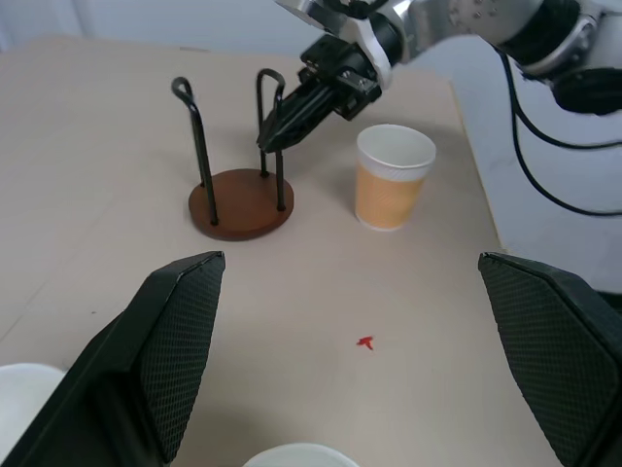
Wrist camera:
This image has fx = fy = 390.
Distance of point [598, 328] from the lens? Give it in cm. About 6.2 cm.
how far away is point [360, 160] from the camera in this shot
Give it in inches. About 13.6 in.
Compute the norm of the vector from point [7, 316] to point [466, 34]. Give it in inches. About 17.2 in.
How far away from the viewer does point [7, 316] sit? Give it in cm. About 29.9 cm.
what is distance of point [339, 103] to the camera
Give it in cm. About 31.2 cm.
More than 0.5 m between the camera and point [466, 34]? No.
